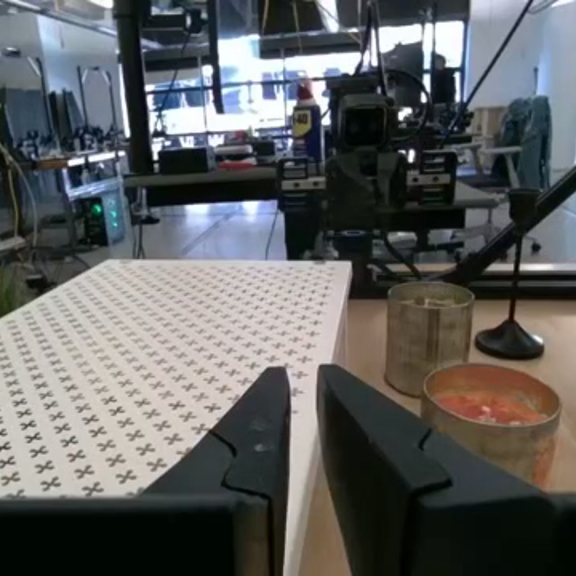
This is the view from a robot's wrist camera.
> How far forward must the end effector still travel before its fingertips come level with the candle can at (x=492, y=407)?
18.0 centimetres ahead.
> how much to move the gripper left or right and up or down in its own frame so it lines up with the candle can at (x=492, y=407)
Move 14.0 centimetres right and 12.0 centimetres down.
